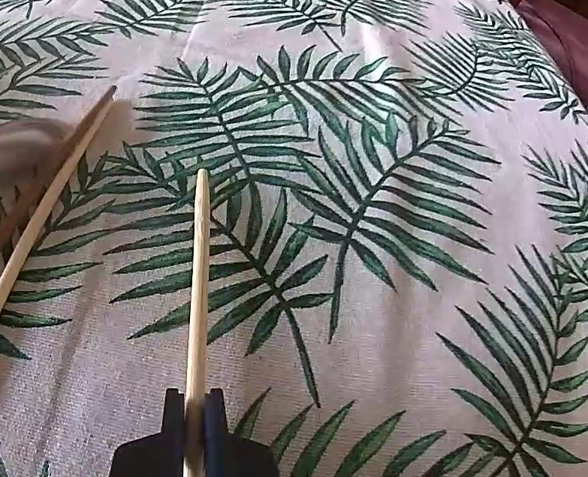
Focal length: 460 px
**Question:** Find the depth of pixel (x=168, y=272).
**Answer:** 15.3 centimeters

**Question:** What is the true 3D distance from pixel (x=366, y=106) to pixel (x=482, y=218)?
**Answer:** 8.1 centimeters

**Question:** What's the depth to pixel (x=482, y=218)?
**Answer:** 20.1 centimeters

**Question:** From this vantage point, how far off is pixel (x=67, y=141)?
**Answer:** 18.2 centimeters

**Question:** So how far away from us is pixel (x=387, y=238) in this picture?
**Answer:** 18.0 centimeters

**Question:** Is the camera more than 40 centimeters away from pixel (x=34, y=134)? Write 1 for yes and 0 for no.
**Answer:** 0

